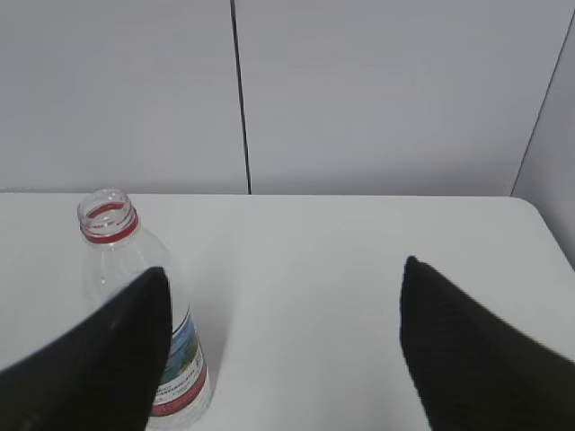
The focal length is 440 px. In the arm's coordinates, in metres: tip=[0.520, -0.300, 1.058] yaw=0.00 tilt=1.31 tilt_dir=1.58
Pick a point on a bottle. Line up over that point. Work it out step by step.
Bottle: at (186, 357)
Going straight down, the gripper lands: below the image
Offset right in the image ≈ -0.073 m
Offset up in the image ≈ 0.099 m
Image right, in the arm's axes = (cos(yaw), sin(yaw)) = (cos(0.00), sin(0.00)) = (1.000, 0.000)
Image up, in the arm's axes = (-sin(yaw), cos(yaw)) = (0.000, 1.000)
Move = offset right × image right + offset up × image up = -0.073 × (1.000, 0.000) + 0.099 × (0.000, 1.000) = (-0.073, 0.099) m
New position = tip + move = (0.520, -0.300) + (-0.073, 0.099) = (0.447, -0.201) m
Distance to move = √((-0.073)² + 0.099²) = 0.123 m
Lined up to begin with (within 0.02 m)? 0.123 ≥ 0.02, so no
